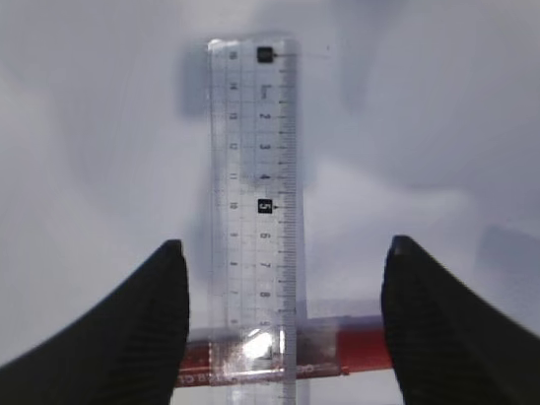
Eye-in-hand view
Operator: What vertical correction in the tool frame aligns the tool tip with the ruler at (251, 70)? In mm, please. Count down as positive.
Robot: -31
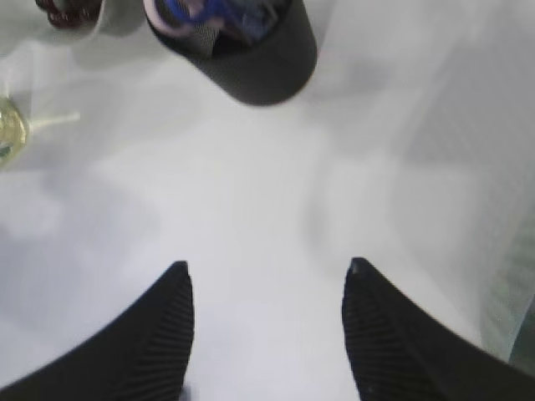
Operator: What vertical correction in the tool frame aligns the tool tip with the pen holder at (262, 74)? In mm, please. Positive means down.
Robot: -32
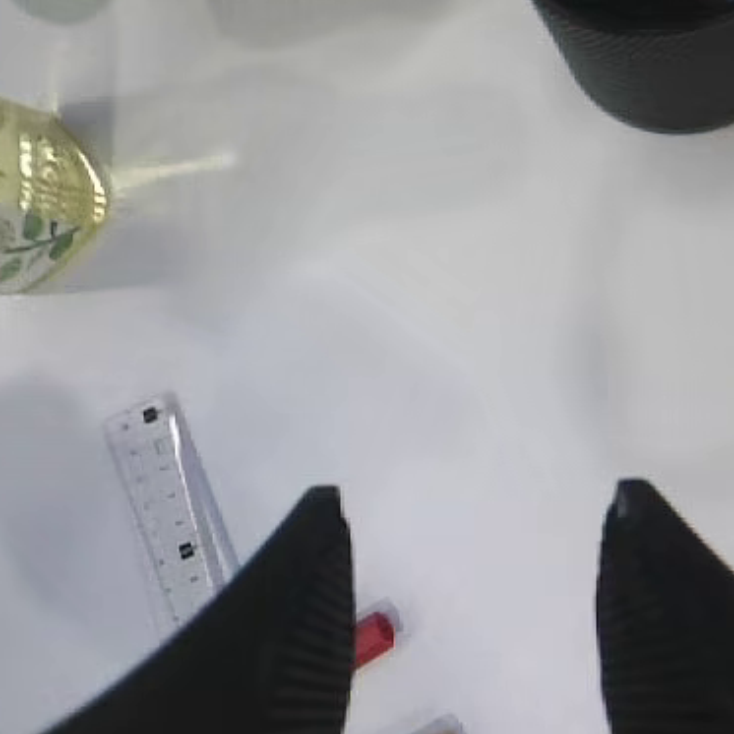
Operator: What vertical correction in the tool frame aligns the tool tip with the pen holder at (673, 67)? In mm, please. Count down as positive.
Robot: -28
